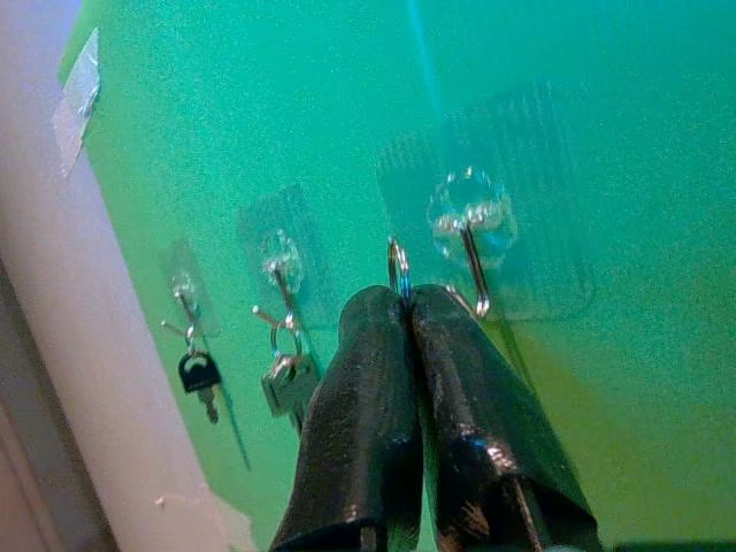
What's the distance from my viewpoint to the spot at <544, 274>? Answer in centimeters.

About 11.1 cm.

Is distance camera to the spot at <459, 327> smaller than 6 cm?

No.

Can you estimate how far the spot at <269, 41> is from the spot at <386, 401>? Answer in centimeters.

About 13.3 cm.

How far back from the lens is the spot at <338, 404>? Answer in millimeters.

About 65 mm.

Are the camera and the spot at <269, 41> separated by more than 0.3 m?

No.

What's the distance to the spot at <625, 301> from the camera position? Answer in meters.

About 0.100 m.

